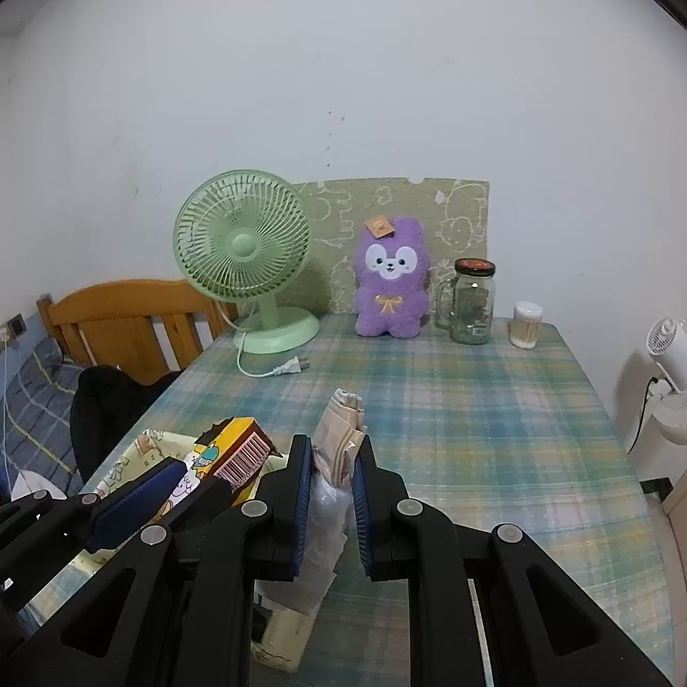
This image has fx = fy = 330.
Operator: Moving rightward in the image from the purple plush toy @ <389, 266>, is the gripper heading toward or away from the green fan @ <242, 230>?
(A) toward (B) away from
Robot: (B) away from
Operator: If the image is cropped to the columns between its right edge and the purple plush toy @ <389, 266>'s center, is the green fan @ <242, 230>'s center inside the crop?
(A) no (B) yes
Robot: (A) no
